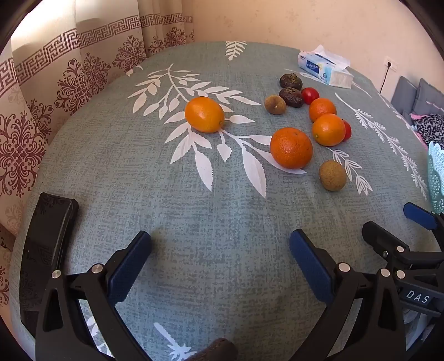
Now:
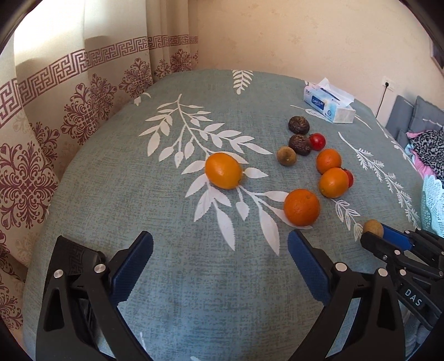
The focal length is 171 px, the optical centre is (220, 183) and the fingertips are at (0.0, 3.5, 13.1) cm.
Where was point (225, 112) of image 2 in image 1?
[214, 73]
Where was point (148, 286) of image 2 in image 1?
[114, 233]
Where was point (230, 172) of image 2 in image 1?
[211, 115]
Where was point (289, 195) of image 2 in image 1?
[274, 133]
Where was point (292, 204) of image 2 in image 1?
[278, 140]
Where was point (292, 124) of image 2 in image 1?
[283, 81]
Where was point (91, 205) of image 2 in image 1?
[74, 160]
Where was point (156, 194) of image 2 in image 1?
[136, 143]
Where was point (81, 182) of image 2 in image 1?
[68, 143]
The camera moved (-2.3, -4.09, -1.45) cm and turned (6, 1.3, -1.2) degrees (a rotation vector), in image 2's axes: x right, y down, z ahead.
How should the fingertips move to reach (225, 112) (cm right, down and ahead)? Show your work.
Match in image 1: (214, 73)
Lens distortion: too large to triangulate
Depth ≈ 30.9 cm
Right of the camera ≈ 1.0 cm
Down from the camera ≈ -13.7 cm
Offset = (right, down, depth) − fingertips = (1.0, -13.7, 30.9) − (0.0, 3.5, 13.1) = (1.0, -17.2, 17.8) cm
If I closed now, would that point be between the fingertips? no
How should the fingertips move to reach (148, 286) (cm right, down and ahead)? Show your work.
Match in image 1: (114, 233)
Lens distortion: noticeable, but triangulation still works here
Without the rotation = (114, 233) rotated by (-6, -1.3, 1.2) degrees = (103, 252)
Shift in x = 103 − 148 = -45 px
Pixels from centre = 103 − 220 = -117 px
Depth = (focal length × move right − pixels from centre × move ahead) ÷ shift = (171 × (-2.3) − (-117) × (-1.45)) ÷ (-45) = (-393.3 − 169.65) ÷ (-45) = -562.95 ÷ (-45) = 12.5 cm
Right of the camera ≈ -6.6 cm
Down from the camera ≈ 9.4 cm
Offset = (right, down, depth) − fingertips = (-6.6, 9.4, 12.5) − (0.0, 3.5, 13.1) = (-6.6, 5.9, -0.6) cm
If I closed now, would that point be between the fingertips? no
